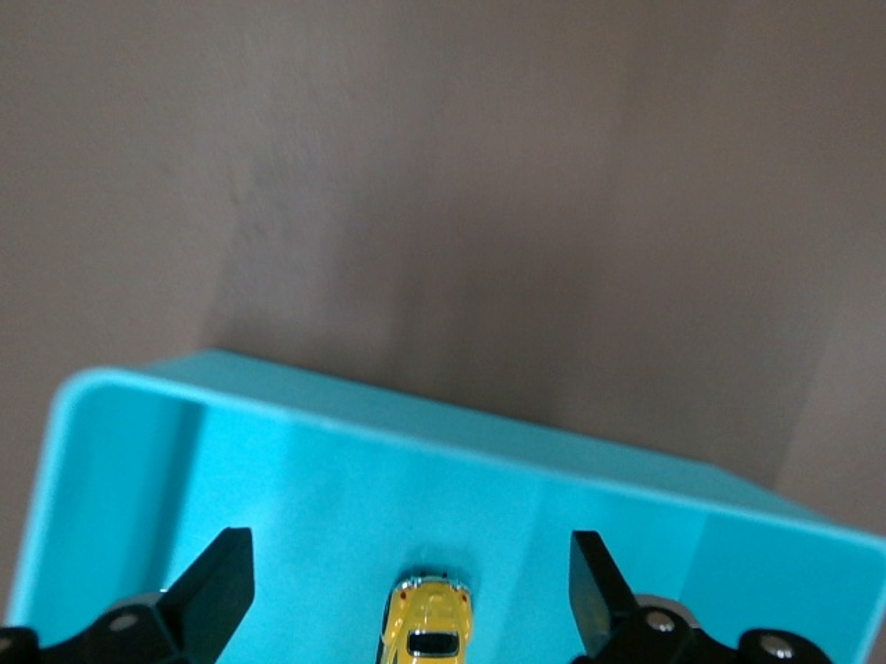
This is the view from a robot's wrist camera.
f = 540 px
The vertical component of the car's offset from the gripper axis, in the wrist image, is 3 inches down.
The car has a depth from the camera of 10 inches.
